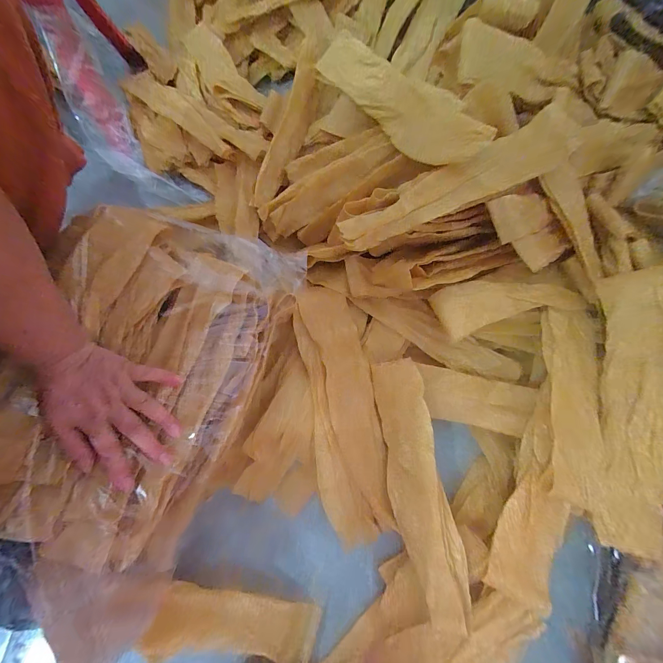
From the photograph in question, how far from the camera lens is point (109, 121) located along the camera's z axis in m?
0.559

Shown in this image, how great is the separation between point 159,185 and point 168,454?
52.5cm

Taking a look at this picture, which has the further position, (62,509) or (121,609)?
(121,609)

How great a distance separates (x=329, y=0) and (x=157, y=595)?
1.222m

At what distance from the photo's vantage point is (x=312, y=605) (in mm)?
400

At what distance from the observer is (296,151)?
0.546 metres

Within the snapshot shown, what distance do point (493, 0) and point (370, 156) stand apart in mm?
261

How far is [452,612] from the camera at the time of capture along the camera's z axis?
1.181ft

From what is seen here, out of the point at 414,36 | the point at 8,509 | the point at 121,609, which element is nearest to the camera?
the point at 8,509

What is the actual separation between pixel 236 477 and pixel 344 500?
156mm

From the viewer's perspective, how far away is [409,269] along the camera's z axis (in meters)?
0.455

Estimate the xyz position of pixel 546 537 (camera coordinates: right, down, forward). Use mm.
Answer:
(262, 252, 364)

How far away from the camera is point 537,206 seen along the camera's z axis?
437mm

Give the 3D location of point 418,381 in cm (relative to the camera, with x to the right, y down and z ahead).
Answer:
(13.2, 7.6, 45.2)

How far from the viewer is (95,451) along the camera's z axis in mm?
312

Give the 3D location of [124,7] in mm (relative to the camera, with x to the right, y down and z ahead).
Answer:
(-589, -919, 845)

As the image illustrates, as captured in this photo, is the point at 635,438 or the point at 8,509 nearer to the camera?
the point at 8,509

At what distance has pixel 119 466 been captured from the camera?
317 millimetres

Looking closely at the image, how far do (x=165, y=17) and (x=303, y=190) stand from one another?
754 millimetres

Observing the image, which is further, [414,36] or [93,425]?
[414,36]

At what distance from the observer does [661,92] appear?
20.83 inches

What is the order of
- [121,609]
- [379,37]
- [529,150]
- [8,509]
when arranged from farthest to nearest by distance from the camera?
[379,37] → [529,150] → [121,609] → [8,509]

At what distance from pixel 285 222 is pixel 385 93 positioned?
0.247m
